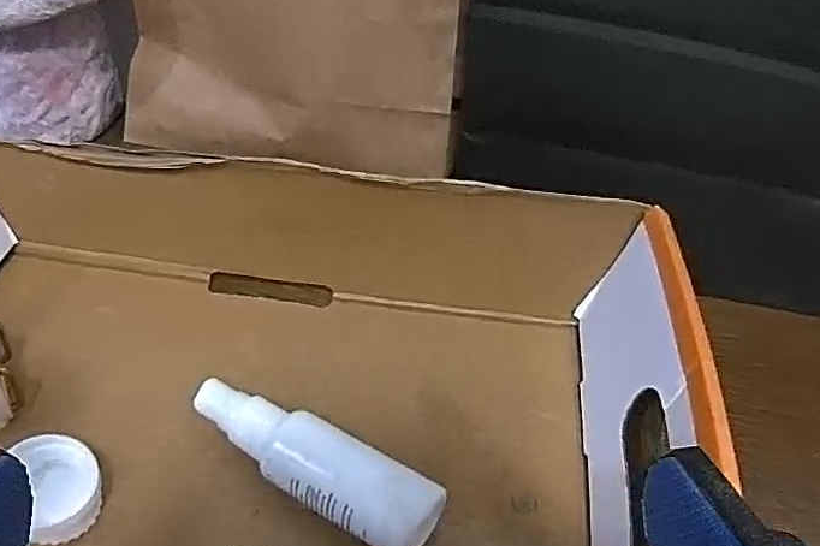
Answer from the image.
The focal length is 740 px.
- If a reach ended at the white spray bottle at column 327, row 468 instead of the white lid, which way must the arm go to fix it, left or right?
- Left
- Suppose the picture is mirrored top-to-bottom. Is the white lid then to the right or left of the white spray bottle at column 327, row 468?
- Left
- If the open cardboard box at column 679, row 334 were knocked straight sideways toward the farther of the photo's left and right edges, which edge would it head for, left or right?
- Left
